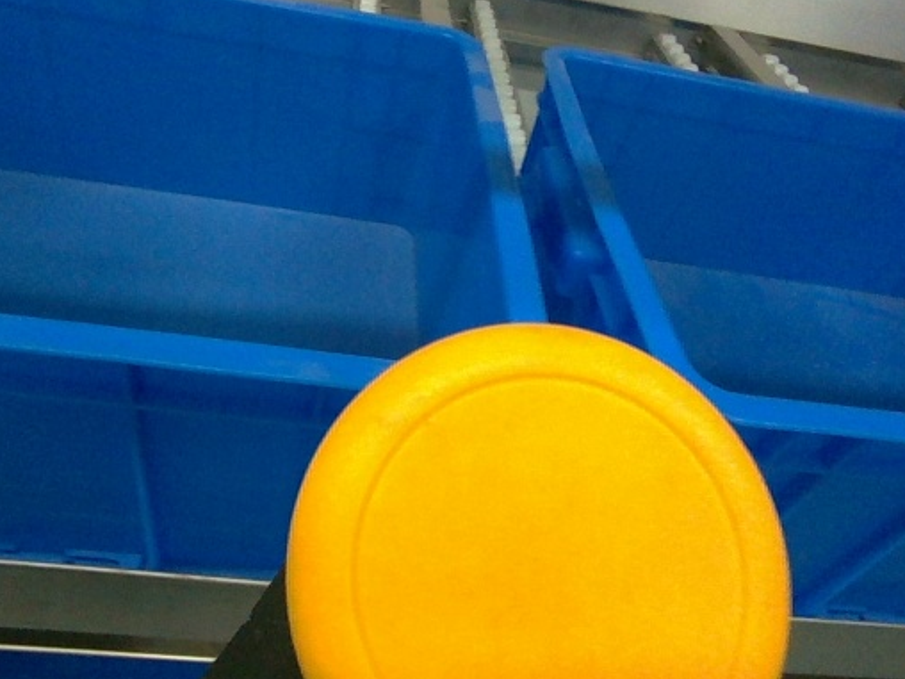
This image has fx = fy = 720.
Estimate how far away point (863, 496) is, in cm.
31.0
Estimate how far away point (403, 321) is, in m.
0.501
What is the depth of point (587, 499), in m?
0.063
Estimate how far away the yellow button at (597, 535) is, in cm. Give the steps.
Physical size ≈ 4.4 cm
Edges: (289, 535), (782, 535)
Size in pixels = 782 - 289 = 493 px
Depth = focal length · physical size / size in pixels = 720 · 4.4 / 493 = 6.4 cm
